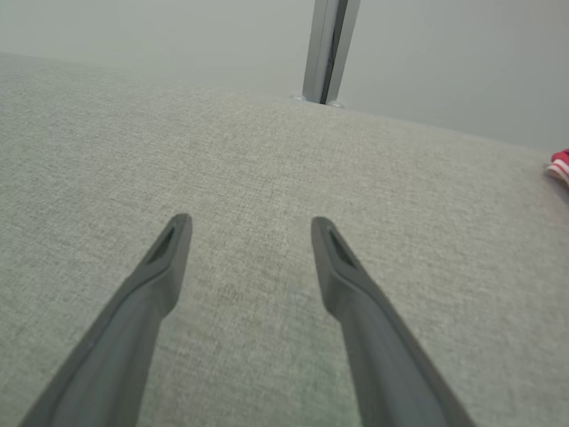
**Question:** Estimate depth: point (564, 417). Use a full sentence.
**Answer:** In camera coordinates, point (564, 417) has a depth of 10.3 centimeters.

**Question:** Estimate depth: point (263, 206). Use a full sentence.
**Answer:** In camera coordinates, point (263, 206) has a depth of 15.7 centimeters.

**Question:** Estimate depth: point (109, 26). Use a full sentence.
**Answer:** In camera coordinates, point (109, 26) has a depth of 56.0 centimeters.

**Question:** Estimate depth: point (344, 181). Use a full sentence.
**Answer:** In camera coordinates, point (344, 181) has a depth of 18.1 centimeters.

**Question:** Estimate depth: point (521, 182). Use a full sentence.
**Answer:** In camera coordinates, point (521, 182) has a depth of 21.0 centimeters.

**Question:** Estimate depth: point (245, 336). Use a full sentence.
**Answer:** In camera coordinates, point (245, 336) has a depth of 10.8 centimeters.

